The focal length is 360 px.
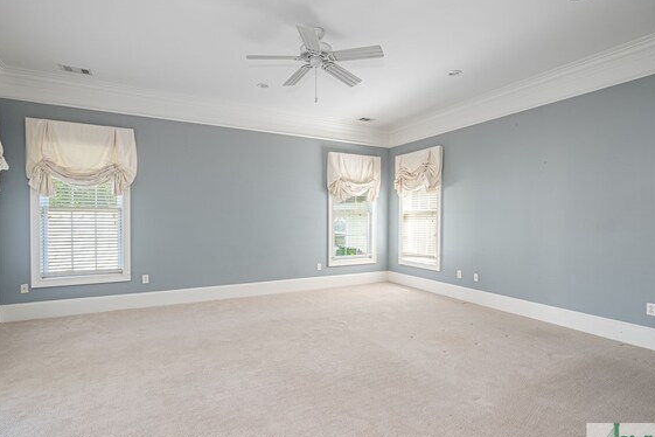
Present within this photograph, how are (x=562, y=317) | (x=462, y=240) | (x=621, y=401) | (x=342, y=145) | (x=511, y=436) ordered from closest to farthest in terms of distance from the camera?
(x=511, y=436)
(x=621, y=401)
(x=562, y=317)
(x=462, y=240)
(x=342, y=145)

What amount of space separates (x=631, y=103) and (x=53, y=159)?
248 inches

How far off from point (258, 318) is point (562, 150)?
405cm

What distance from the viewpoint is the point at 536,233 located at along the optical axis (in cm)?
433

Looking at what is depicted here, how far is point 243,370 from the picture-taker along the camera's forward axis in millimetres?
2860

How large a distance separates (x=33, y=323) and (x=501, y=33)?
579cm

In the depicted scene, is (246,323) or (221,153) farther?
(221,153)

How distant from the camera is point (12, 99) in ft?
13.8

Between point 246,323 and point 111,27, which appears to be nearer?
point 111,27

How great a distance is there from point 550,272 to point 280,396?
11.3 feet

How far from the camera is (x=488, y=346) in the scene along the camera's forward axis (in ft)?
11.0

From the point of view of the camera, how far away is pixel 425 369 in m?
2.86

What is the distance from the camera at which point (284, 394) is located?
2.48 metres

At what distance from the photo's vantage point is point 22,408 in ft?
7.58

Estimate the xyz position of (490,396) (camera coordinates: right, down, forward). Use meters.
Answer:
(1.13, 1.22, 2.42)

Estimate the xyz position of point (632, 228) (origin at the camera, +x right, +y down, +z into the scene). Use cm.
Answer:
(300, 10, 347)

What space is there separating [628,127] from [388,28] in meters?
2.59

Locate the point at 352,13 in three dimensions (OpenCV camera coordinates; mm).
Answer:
(203, -1680, 2963)

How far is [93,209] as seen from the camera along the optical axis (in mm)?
4599

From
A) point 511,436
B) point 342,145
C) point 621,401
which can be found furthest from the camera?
point 342,145

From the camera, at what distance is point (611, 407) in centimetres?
229

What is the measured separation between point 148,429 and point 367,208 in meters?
5.15

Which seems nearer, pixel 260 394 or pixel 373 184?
pixel 260 394
